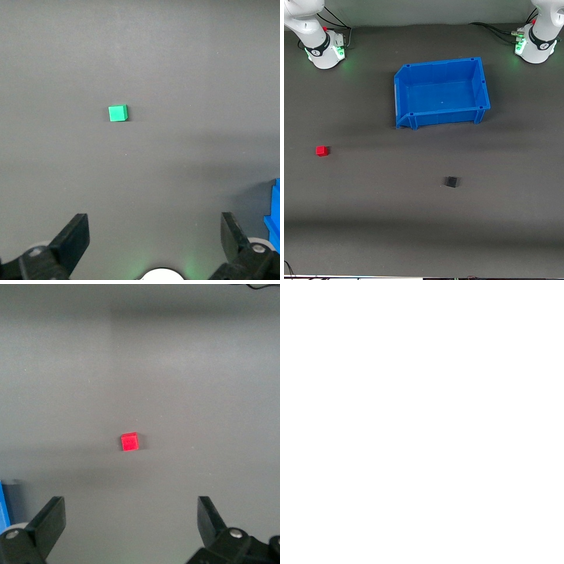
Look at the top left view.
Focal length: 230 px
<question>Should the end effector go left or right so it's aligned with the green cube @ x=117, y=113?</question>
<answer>left</answer>
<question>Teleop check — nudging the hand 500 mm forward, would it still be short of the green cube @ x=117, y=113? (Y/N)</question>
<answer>N</answer>
